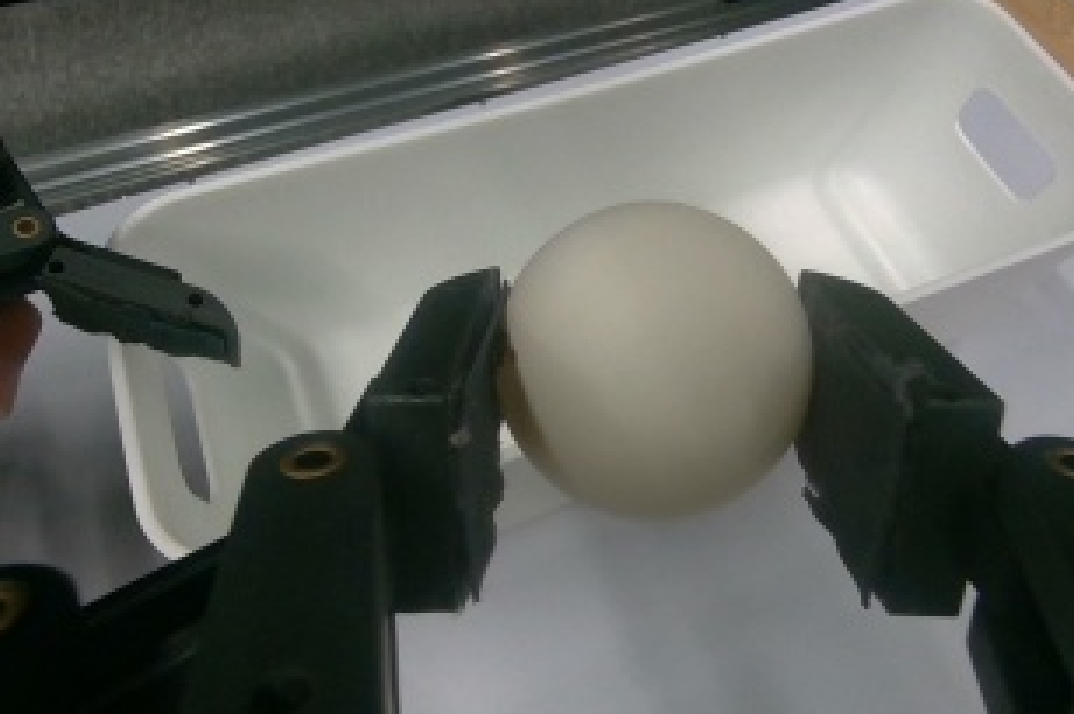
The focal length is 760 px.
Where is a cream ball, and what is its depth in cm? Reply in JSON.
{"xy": [655, 383], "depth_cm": 8.4}
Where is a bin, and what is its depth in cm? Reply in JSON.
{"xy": [813, 103], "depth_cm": 27.5}
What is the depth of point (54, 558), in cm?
23.7
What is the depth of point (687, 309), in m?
0.09
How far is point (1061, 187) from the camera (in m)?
0.24
